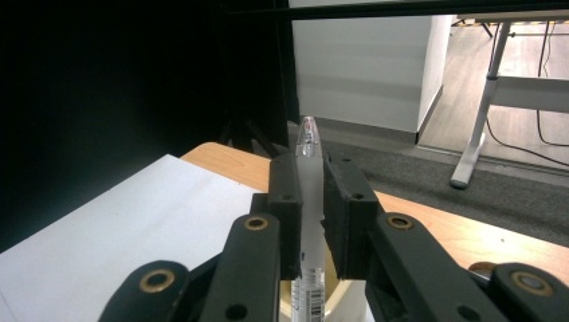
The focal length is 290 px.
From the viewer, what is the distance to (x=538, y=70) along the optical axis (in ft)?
6.806

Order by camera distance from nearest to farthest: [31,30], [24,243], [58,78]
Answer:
[24,243] → [31,30] → [58,78]

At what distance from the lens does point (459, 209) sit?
3.975 ft

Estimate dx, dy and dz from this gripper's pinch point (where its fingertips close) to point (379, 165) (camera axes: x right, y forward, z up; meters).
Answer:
(0.488, 1.412, -0.021)

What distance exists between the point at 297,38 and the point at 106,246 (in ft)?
5.232

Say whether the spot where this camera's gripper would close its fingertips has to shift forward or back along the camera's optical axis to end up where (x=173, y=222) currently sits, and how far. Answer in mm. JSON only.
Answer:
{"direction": "forward", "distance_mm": 300}

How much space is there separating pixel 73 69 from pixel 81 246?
59.5cm

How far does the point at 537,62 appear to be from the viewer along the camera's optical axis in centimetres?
222.1

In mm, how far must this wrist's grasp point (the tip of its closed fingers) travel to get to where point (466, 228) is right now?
343

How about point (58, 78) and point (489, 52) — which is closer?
point (58, 78)

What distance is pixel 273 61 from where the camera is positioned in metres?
1.315

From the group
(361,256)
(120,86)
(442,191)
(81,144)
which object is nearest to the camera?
(361,256)

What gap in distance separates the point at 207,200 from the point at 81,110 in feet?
2.023

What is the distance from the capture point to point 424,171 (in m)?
1.443

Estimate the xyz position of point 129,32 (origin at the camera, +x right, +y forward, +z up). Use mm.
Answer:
(-474, 888, 391)

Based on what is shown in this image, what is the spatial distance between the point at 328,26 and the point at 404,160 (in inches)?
32.56

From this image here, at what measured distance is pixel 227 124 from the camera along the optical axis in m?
1.425

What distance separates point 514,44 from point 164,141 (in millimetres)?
3126

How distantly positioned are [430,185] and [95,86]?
1364 millimetres

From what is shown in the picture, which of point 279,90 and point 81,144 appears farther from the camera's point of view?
point 279,90

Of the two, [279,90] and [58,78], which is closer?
[58,78]

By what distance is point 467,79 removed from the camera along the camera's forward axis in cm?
230.4

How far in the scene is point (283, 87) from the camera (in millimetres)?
1407

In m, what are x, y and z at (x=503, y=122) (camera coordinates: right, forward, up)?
(1.297, 1.707, 0.222)

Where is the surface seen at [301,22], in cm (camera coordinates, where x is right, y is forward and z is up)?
(9.8, 164.2, 78.1)

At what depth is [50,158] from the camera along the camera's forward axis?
77.2 cm

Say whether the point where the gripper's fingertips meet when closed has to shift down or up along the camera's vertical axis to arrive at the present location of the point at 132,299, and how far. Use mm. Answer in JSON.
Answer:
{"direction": "down", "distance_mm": 18}
